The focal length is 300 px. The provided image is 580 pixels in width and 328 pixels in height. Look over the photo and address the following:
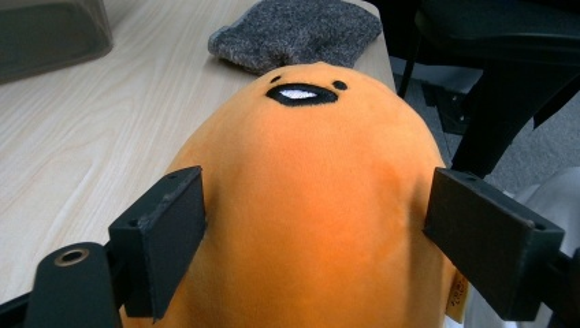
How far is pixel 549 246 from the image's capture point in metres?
0.061

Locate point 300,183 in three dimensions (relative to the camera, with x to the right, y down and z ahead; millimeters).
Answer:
(3, 5, 80)

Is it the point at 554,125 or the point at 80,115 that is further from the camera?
the point at 554,125

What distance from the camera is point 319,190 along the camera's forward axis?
3.15 inches

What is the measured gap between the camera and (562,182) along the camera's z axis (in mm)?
281

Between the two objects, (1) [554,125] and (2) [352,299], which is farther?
(1) [554,125]

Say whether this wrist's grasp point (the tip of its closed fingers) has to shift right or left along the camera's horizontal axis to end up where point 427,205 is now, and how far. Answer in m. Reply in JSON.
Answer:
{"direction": "right", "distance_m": 0.034}

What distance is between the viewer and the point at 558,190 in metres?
0.275

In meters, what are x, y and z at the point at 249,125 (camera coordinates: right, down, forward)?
(-0.012, -0.012, 0.090)

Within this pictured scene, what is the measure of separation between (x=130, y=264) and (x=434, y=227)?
0.081m

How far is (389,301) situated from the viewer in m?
0.080

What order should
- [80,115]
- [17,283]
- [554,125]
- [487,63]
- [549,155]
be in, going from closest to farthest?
[17,283] → [80,115] → [487,63] → [549,155] → [554,125]

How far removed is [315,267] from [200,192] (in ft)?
0.130

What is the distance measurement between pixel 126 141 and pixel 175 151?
3.7cm

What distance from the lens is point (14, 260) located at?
0.159 m

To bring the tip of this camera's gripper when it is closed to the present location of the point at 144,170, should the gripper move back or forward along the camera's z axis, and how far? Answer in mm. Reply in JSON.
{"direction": "forward", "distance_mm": 90}

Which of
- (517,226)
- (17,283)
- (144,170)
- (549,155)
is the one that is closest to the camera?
(517,226)

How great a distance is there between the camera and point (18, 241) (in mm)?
165

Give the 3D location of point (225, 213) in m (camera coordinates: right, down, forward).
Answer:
(-0.019, 0.015, 0.088)

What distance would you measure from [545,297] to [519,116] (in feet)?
1.328

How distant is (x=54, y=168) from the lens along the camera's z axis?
19.5 centimetres

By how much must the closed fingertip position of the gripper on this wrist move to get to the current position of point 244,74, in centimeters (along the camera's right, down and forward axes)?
(-5.3, -9.3, 16.9)

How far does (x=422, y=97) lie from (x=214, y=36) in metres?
1.256

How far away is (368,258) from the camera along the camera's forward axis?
0.080m

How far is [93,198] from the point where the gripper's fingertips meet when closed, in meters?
0.152

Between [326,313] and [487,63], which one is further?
[487,63]
